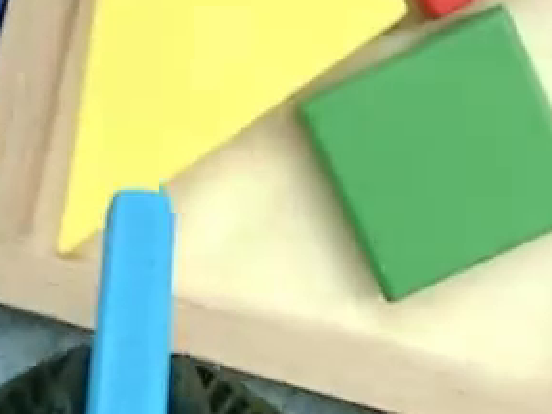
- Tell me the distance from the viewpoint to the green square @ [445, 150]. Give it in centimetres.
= 13.8
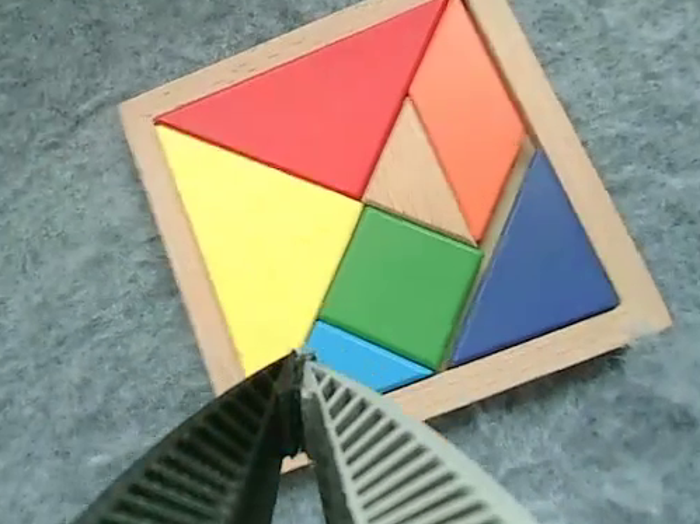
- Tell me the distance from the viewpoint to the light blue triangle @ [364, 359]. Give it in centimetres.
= 16.9
